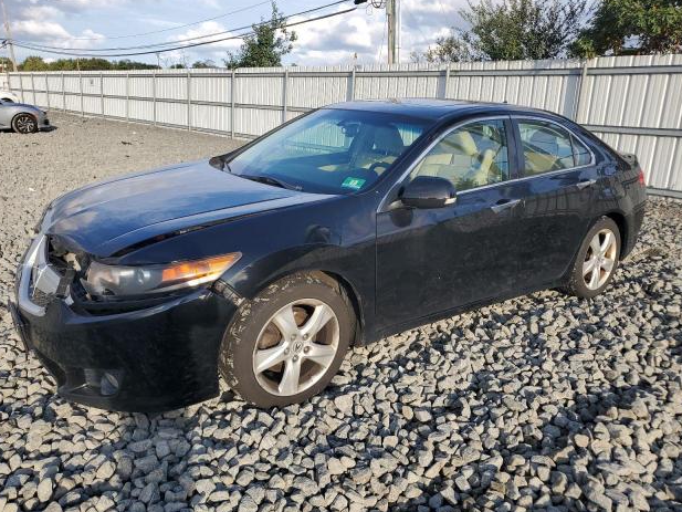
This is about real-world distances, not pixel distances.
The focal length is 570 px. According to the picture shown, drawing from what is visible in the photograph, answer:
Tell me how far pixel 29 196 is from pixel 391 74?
878cm

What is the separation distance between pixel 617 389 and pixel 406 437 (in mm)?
1417

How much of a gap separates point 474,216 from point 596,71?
8170 millimetres

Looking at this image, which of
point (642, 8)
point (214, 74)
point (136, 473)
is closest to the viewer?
point (136, 473)

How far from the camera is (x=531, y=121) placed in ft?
13.6

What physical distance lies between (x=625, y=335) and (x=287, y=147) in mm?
2737

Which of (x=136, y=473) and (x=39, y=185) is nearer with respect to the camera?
(x=136, y=473)

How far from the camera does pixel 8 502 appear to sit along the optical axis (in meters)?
2.31

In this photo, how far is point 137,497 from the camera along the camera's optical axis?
236 cm

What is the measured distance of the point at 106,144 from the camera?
15991mm

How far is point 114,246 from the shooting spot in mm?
2616

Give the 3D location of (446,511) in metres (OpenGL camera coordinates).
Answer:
(0.43, -1.05, -2.35)

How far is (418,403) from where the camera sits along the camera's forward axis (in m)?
3.16

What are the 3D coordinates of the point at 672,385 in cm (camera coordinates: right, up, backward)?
(196, -77, -339)

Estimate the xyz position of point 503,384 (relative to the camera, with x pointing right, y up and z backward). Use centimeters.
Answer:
(96, -75, -337)

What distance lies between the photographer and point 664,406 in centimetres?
315

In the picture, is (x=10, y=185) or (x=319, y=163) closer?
(x=319, y=163)

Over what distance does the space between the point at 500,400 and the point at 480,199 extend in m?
1.23

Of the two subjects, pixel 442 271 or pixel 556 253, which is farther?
pixel 556 253

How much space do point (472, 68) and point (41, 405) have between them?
1104 centimetres

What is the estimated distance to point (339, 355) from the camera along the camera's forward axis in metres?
3.14

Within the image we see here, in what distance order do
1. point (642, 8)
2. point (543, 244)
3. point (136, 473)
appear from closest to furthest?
point (136, 473), point (543, 244), point (642, 8)

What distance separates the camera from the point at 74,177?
9970 millimetres
